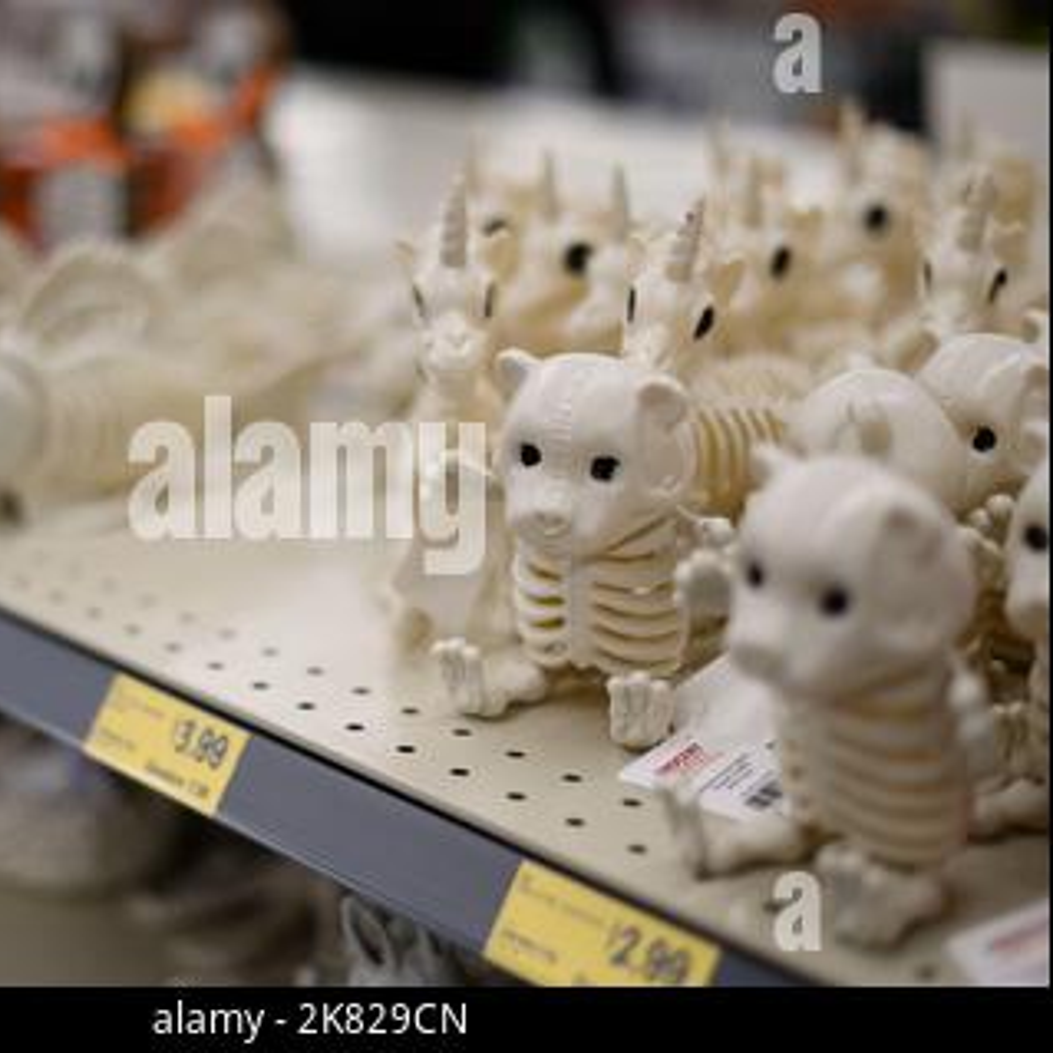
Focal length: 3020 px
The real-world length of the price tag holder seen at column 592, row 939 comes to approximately 58 millimetres.
